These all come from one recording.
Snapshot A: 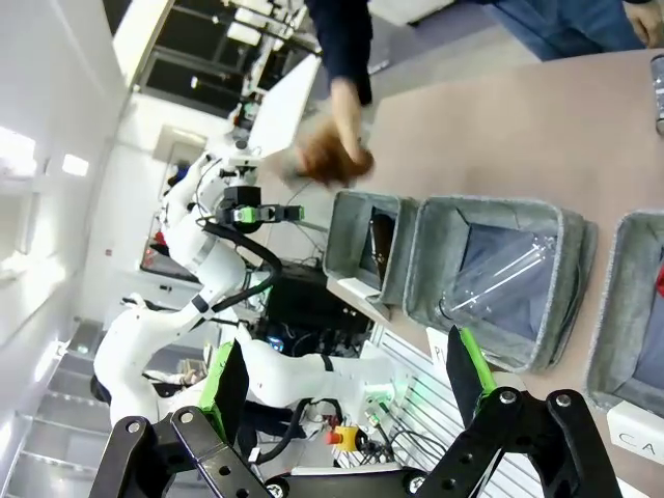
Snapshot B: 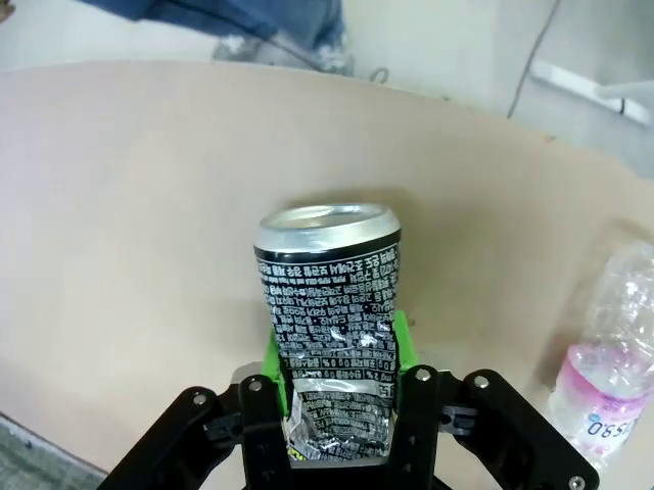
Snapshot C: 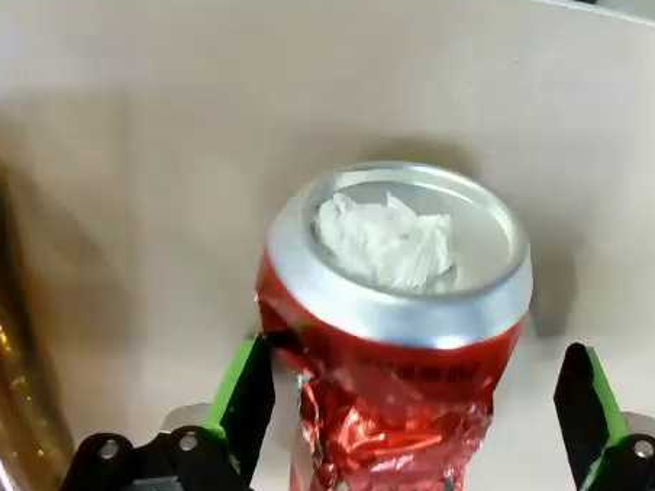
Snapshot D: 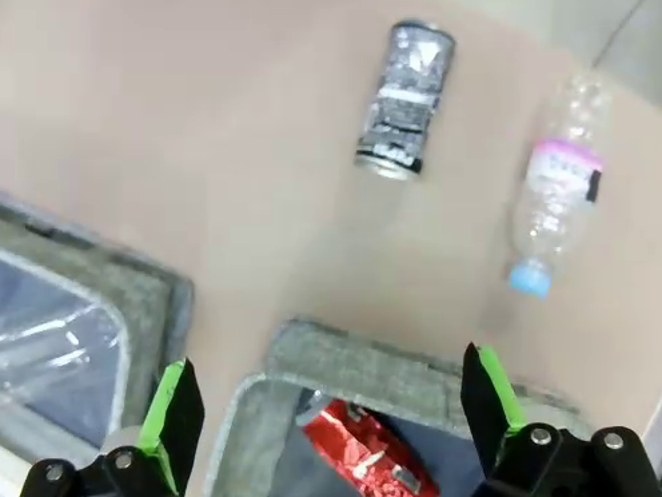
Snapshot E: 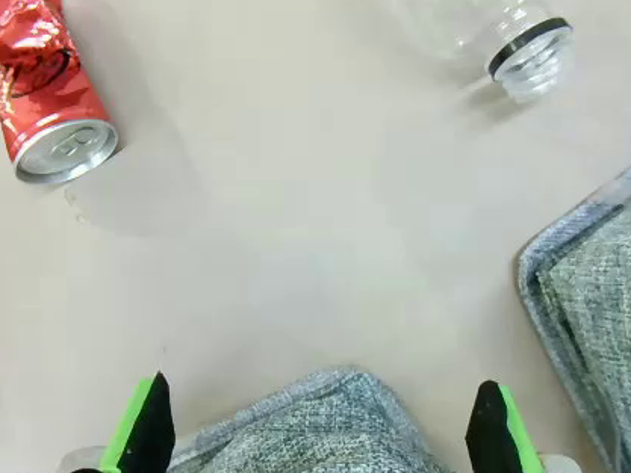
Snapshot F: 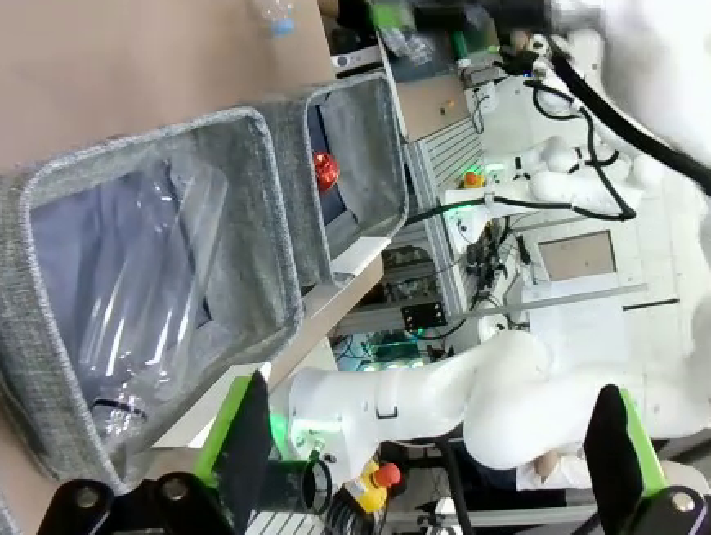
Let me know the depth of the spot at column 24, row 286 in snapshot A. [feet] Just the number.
8.6
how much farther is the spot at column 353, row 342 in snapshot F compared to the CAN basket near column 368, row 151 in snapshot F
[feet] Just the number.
4.4
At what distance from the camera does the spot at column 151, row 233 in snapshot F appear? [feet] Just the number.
1.7
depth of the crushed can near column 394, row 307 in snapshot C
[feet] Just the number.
0.3
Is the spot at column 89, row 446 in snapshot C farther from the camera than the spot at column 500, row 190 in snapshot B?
no
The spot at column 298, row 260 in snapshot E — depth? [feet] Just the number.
0.8
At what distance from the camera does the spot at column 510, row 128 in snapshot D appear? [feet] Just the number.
1.2
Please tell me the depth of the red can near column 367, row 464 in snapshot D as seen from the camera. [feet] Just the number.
1.1
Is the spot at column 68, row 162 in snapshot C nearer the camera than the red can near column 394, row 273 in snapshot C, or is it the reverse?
red can near column 394, row 273 in snapshot C
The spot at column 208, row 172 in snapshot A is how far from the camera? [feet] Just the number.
2.3
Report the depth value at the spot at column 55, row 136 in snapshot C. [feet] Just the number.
0.4
